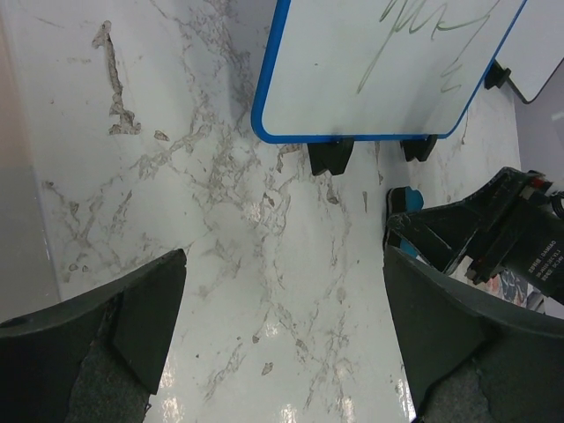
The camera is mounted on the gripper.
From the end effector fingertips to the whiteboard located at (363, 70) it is 17 cm.
